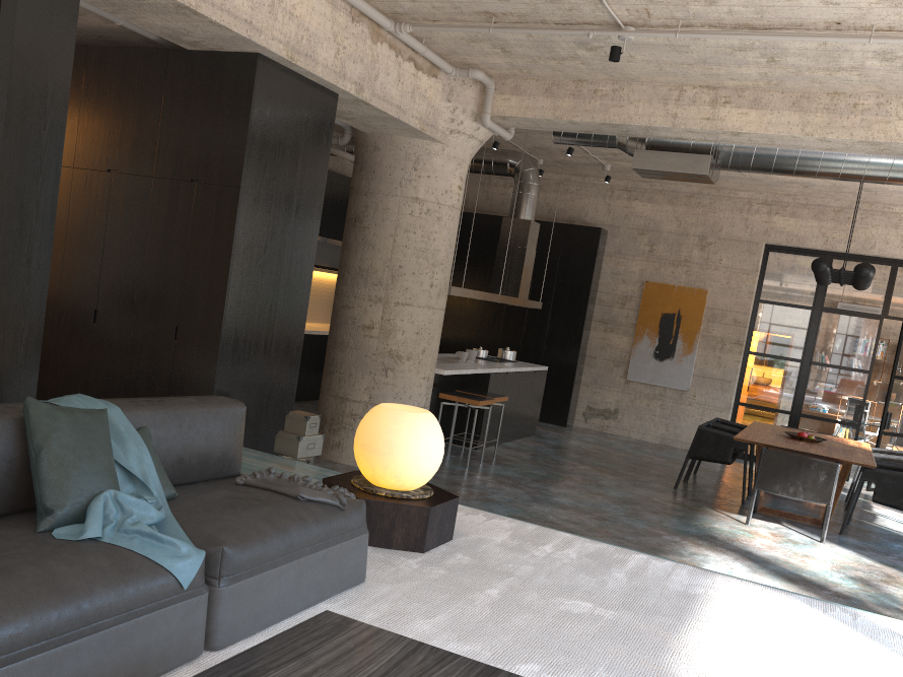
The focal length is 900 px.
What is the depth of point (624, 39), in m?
6.01
